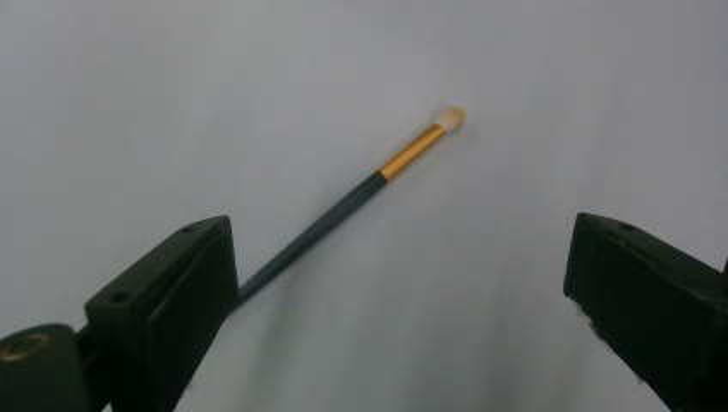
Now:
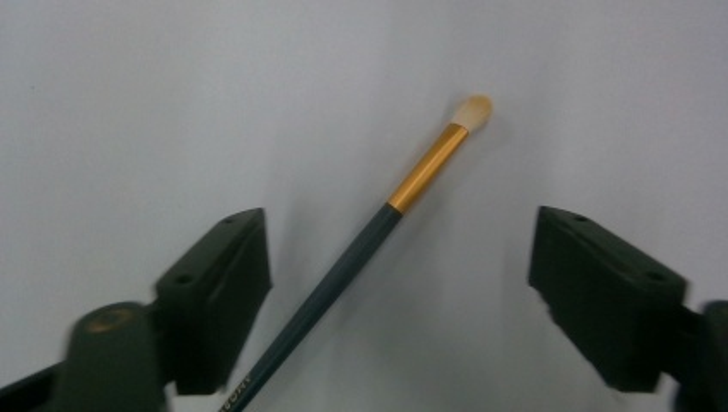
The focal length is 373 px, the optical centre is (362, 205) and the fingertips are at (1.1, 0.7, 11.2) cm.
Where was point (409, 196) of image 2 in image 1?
[395, 168]
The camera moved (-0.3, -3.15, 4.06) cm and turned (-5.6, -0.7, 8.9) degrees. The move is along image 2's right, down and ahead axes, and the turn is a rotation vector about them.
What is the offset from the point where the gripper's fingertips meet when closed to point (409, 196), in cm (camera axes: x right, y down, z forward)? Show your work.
Same point in image 1: (395, 168)
Lens distortion: small
Corrected for the turn = (395, 168) rotated by (5.6, 0.7, -8.9) degrees = (391, 126)
Shift in y = 126 - 196 = -70 px
Pixels from centre = 126 - 205 = -79 px
Depth = (focal length · move down - pixels from centre · move ahead) / shift = (373 · (-3.15) - (-79) · 4.06) / (-70) = (-1174.95 - (-320.74)) / (-70) = -854.21 / (-70) = 12.2 cm
Right of the camera = (x - centre x) · depth / focal length = (409 - 362) · 12.2 / 373 = 1.5 cm
Down from the camera = (y - centre y) · depth / focal length = (196 - 205) · 12.2 / 373 = -0.3 cm
Offset = (right, down, depth) - fingertips = (1.5, -0.3, 12.2) - (1.1, 0.7, 11.2) = (0.4, -1.0, 1.0) cm
Would the fingertips close on that exact spot? maybe
